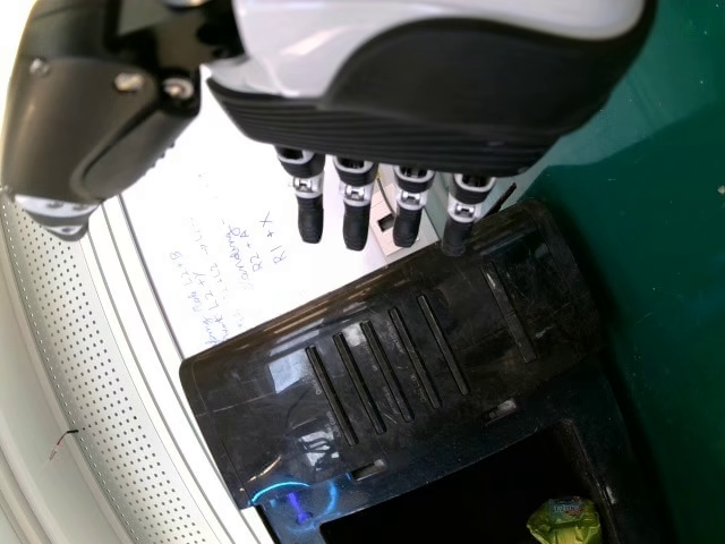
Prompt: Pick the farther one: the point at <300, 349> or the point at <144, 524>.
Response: the point at <144, 524>

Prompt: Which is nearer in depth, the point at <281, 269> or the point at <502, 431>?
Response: the point at <502, 431>

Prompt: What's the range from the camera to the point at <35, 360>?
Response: 74.2 centimeters

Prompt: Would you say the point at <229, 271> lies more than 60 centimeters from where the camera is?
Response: yes

